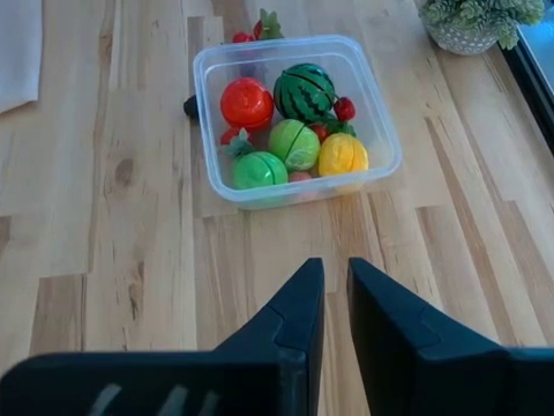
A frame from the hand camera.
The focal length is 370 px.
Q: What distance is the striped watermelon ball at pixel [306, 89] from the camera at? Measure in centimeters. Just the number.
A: 38.0
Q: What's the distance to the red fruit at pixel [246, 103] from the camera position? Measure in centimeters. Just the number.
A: 40.3
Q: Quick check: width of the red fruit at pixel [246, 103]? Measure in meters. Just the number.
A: 0.056
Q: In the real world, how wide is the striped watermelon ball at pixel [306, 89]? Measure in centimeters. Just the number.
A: 6.3
